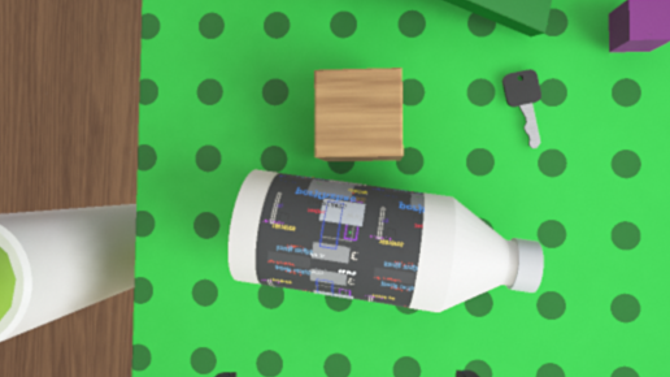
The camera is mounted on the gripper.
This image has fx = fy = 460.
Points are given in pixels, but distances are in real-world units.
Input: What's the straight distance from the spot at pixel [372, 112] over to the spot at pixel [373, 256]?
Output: 8.1 cm.
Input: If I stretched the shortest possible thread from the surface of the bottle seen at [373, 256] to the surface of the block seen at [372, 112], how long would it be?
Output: 1.2 cm.
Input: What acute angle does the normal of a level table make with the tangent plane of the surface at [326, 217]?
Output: 66°.
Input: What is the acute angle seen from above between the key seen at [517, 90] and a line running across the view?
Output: 79°.
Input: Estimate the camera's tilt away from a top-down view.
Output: 6°.
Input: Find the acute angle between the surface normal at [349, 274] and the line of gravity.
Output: 26°.
